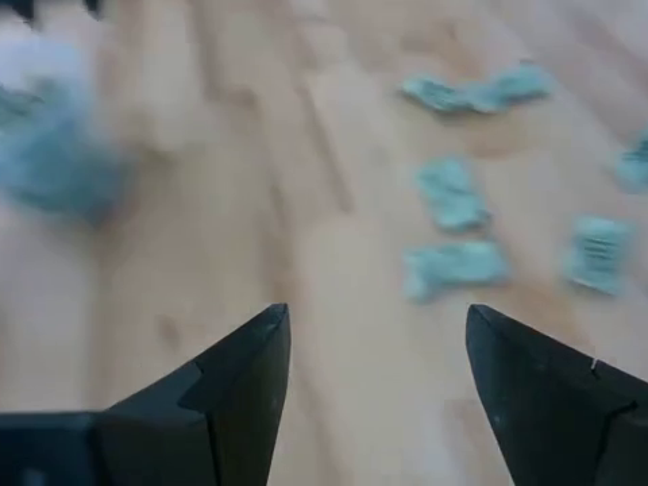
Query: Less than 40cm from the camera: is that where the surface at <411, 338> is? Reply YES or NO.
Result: YES
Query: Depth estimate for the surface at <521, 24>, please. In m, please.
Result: 0.362m
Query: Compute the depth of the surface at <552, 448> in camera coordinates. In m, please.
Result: 0.070m
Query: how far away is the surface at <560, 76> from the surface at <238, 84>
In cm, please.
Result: 25.6cm
